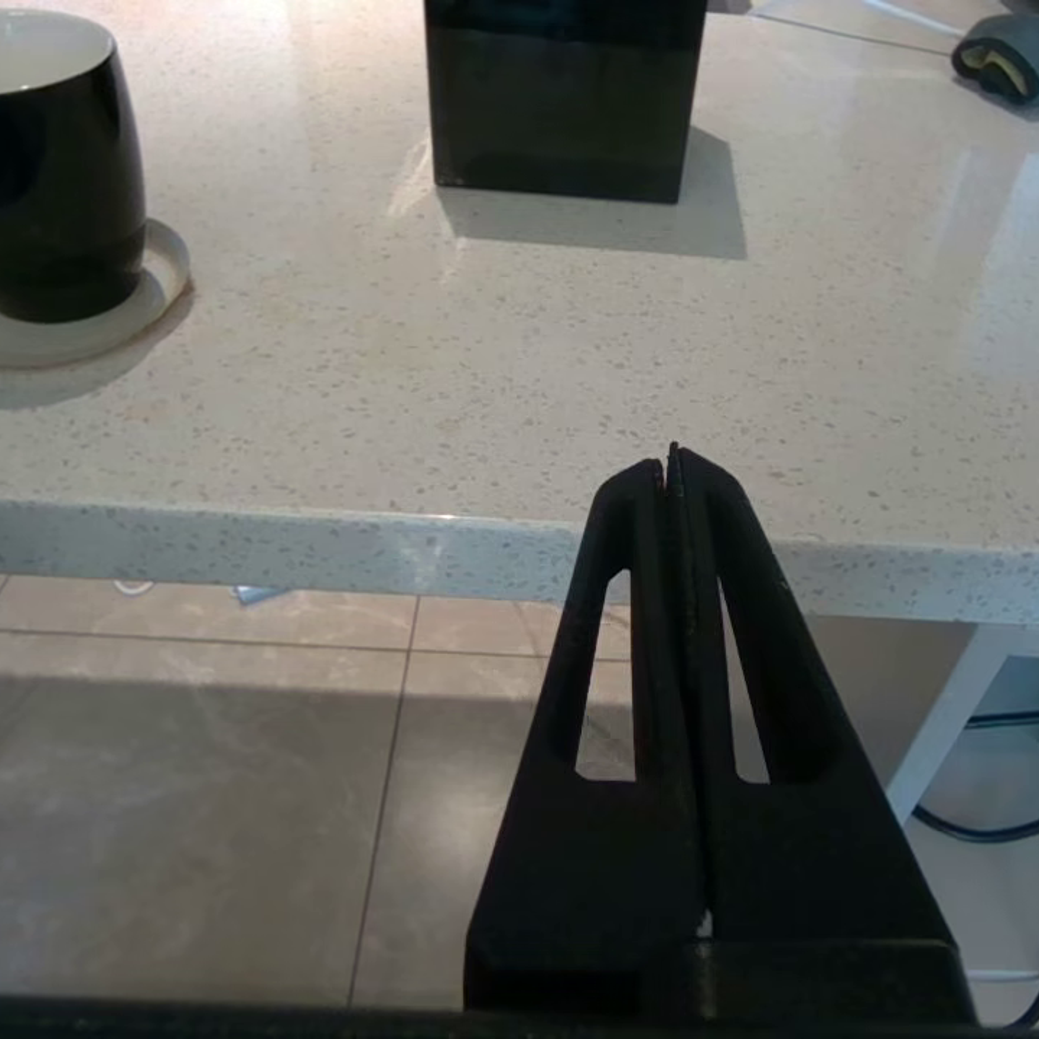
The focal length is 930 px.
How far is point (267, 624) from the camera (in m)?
1.339
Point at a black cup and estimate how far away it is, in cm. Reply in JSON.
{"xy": [39, 117], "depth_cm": 31.1}
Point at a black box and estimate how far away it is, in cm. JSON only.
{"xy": [559, 74], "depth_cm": 43.3}
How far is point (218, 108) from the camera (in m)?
0.509
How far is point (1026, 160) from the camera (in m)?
0.527
